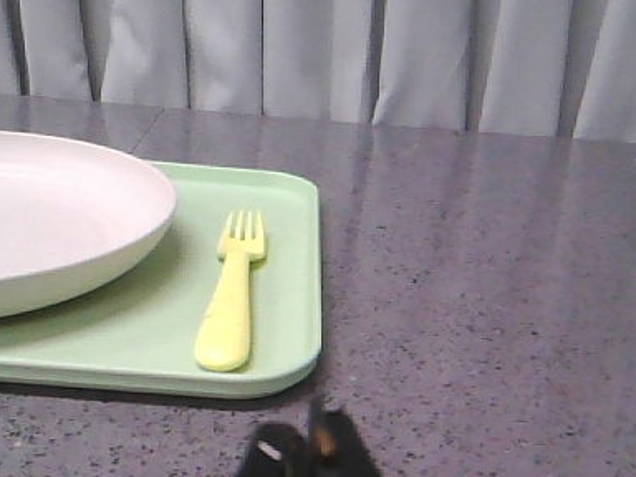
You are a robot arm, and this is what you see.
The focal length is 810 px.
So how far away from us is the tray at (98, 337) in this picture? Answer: About 332 millimetres from the camera.
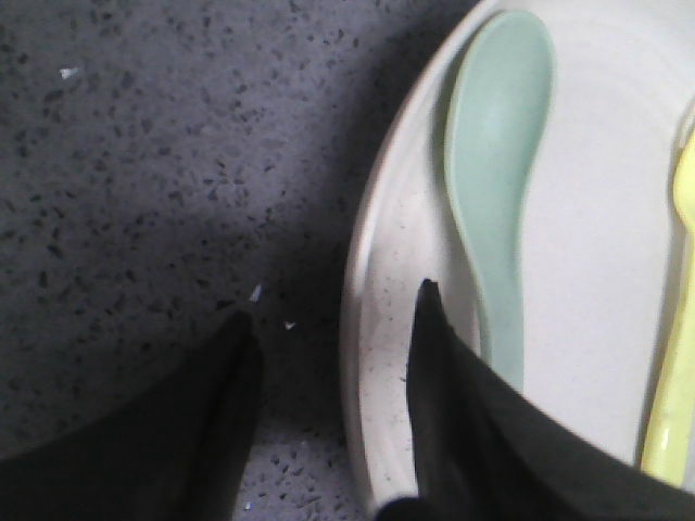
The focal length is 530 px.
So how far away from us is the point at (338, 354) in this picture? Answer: About 150 millimetres from the camera.
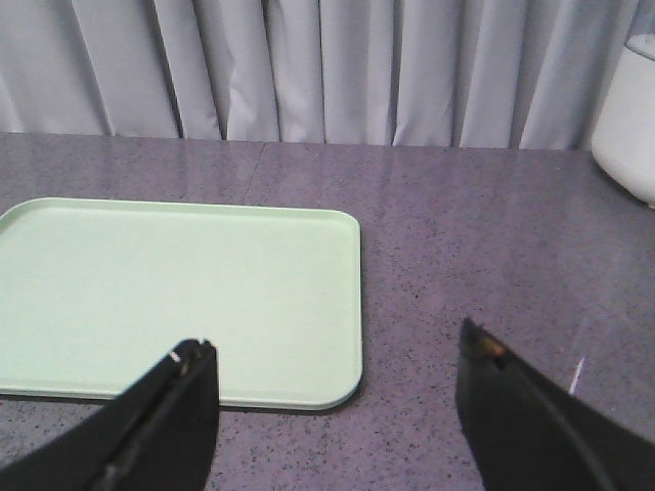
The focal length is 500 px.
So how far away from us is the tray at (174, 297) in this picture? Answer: About 437 millimetres from the camera.
